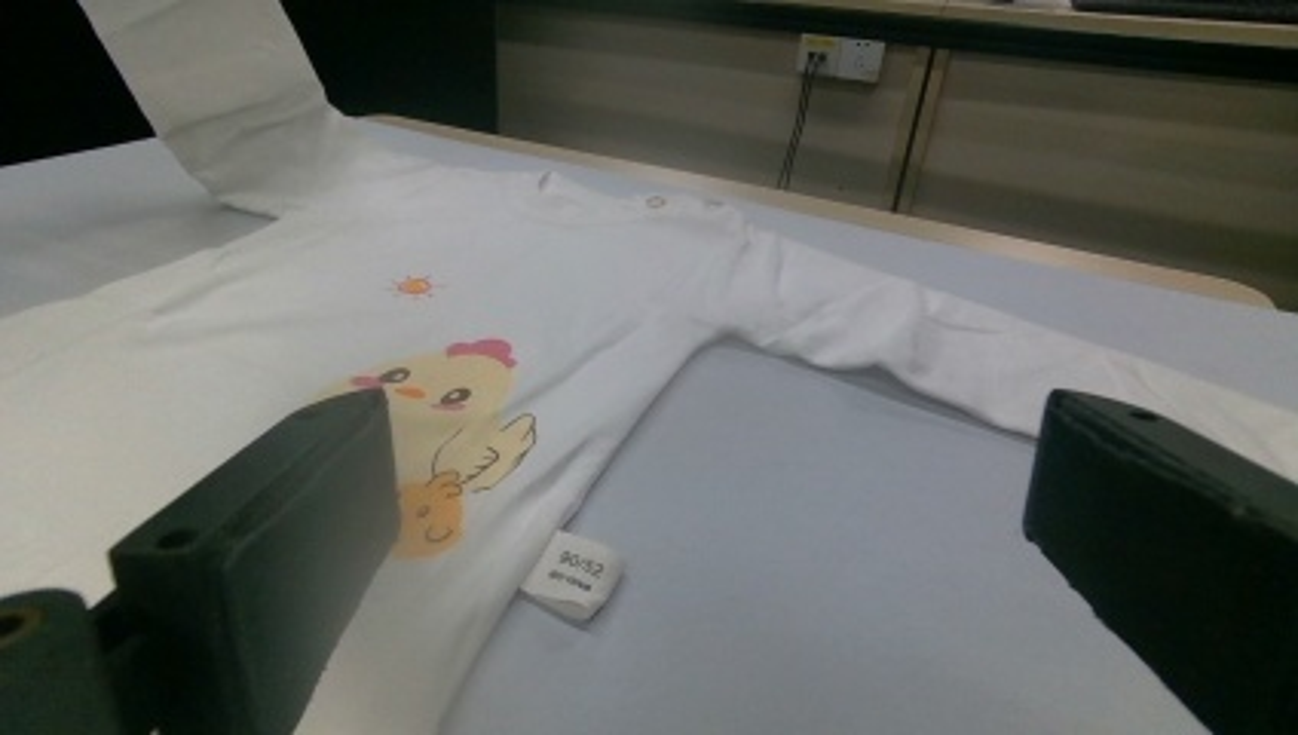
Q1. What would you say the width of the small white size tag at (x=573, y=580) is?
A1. 22 millimetres

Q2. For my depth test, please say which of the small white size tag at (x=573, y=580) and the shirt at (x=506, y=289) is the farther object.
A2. The shirt

